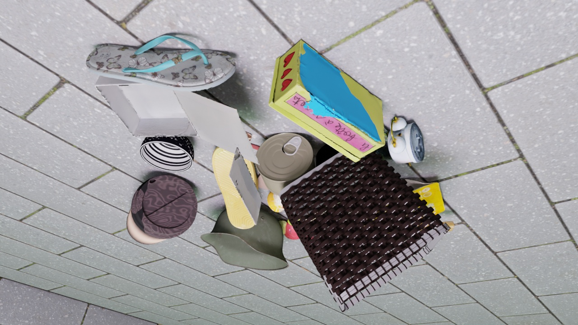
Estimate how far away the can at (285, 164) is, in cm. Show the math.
Opposite edges: (260, 177), (307, 139)
Actual span ≈ 13.4 cm
Span in the image = √((307 - 260)² + (177 - 139)²) = 60 px
Focal length ≈ 410 px
Depth = focal length · actual span / span in the image = 410 · 13.4 / 60 = 91.6 cm
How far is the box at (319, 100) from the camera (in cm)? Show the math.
Opposite edges: (275, 62), (384, 144)
Actual span ≈ 24.8 cm
Span in the image = √((384 - 275)² + (144 - 62)²) = 136 px
Depth = focal length · actual span / span in the image = 410 · 24.8 / 136 = 74.8 cm
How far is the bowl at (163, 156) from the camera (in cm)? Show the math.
Opposite edges: (140, 154), (194, 154)
Actual span ≈ 12.6 cm
Span in the image = 194 - 140 = 54 px
Depth = focal length · actual span / span in the image = 410 · 12.6 / 54 = 95.7 cm
